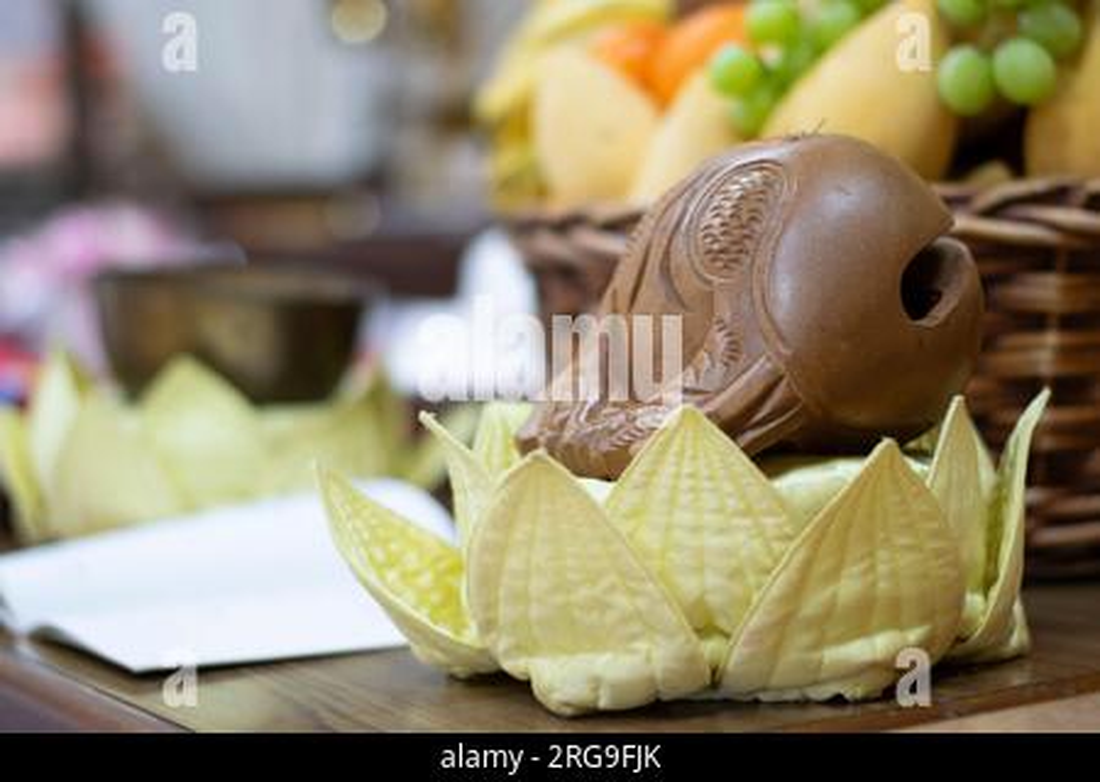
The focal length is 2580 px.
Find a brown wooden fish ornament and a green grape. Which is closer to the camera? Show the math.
Brown wooden fish ornament: at (783, 306), depth ≈ 91.3 cm
Green grape: at (966, 81), depth ≈ 106.1 cm
Compare the depths: 91.3 < 106.1
Closer to the camera: brown wooden fish ornament
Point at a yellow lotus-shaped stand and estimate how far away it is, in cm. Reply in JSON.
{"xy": [702, 565], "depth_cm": 90.3}
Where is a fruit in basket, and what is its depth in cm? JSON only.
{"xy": [590, 128], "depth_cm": 120.7}
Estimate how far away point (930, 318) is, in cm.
92.3
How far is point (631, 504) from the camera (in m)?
0.91
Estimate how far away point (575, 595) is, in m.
0.90
